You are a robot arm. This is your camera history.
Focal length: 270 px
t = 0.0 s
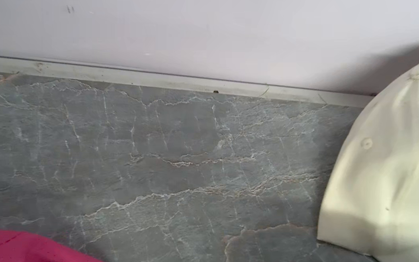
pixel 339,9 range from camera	24.0 centimetres
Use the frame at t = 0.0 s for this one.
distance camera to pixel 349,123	28.2 centimetres
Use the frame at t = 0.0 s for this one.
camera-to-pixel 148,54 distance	27.6 centimetres
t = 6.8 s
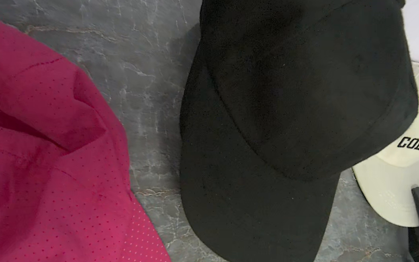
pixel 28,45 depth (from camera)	15.7 centimetres
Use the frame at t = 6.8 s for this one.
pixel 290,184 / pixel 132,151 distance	13.2 centimetres
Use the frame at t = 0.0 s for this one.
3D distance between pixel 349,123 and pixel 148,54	21.6 centimetres
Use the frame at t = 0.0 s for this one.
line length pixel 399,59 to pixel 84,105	31.4 centimetres
